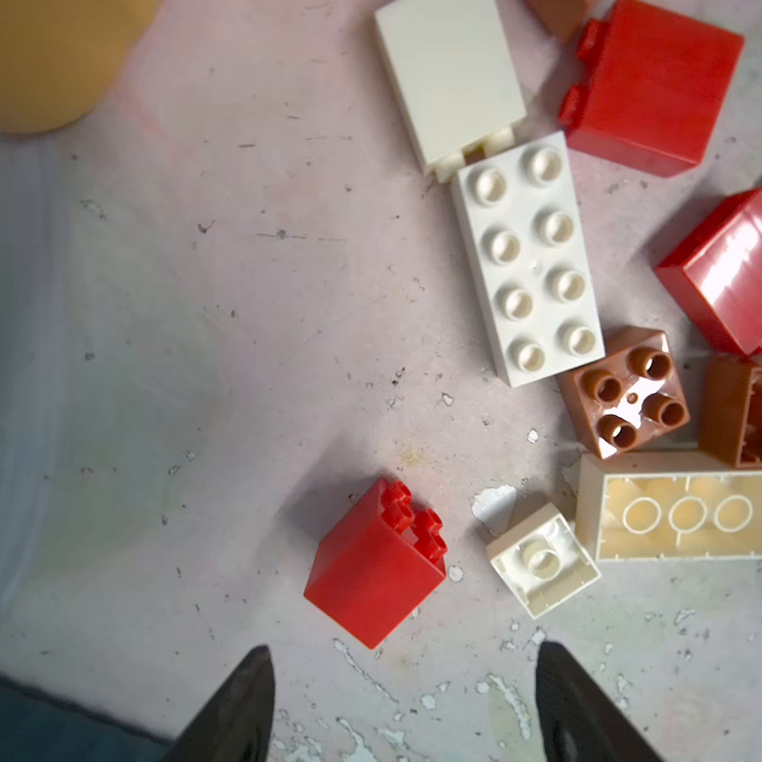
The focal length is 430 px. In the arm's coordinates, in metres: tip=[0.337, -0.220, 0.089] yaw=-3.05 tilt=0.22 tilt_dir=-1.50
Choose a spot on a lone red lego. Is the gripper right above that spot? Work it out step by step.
Lone red lego: at (374, 573)
Where the gripper would land: (405, 531)
Error right in the picture ≈ -0.010 m
Error up in the picture ≈ -0.013 m
Picture right, in the arm's axes = (cos(yaw), sin(yaw)) = (cos(-3.05), sin(-3.05)) = (-0.996, -0.091)
Picture up, in the arm's axes = (-sin(yaw), cos(yaw)) = (0.091, -0.996)
Move = error right × picture right + error up × picture up = -0.010 × (-0.996, -0.091) + (-0.013) × (0.091, -0.996) = (0.009, 0.014) m
Goal = tip + move = (0.337, -0.220) + (0.009, 0.014) = (0.346, -0.206) m
Length of the move = √(0.009² + 0.014²) = 0.017 m
Lined up (within 0.02 m)? 0.017 < 0.02, so yes
